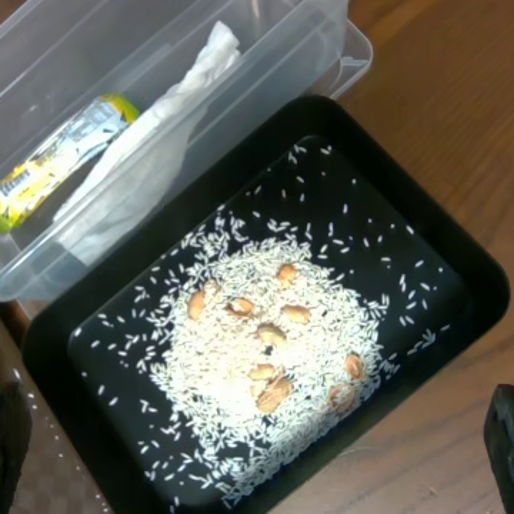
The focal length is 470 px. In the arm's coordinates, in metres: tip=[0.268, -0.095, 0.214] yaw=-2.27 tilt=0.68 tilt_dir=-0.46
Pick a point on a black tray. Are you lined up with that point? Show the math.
Black tray: at (310, 156)
Spot straight below the gripper: (315, 381)
Gap right in the image: about 0.001 m
Gap up in the image: about 0.159 m
Image right, in the arm's axes = (cos(yaw), sin(yaw)) = (cos(-2.27), sin(-2.27)) = (-0.644, -0.765)
Image up, in the arm's axes = (-sin(yaw), cos(yaw)) = (0.765, -0.644)
Move = gap right * image right + gap up * image up = 0.001 * (-0.644, -0.765) + 0.159 * (0.765, -0.644) = (0.121, -0.103) m
Target = tip + move = (0.268, -0.095) + (0.121, -0.103) = (0.389, -0.198) m
Distance to move = sqrt(0.121^2 + (-0.103)^2) = 0.159 m
Lined up (within 0.02 m)? 0.159 >= 0.02, so no
